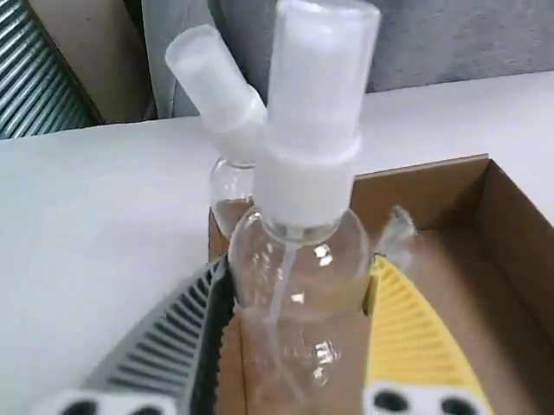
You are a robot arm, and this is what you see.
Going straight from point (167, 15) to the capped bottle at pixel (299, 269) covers 334 millimeters.
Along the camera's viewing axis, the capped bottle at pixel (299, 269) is 109 millimeters out.
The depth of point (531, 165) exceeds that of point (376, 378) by 235 millimeters.
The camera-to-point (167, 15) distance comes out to 359 millimeters.
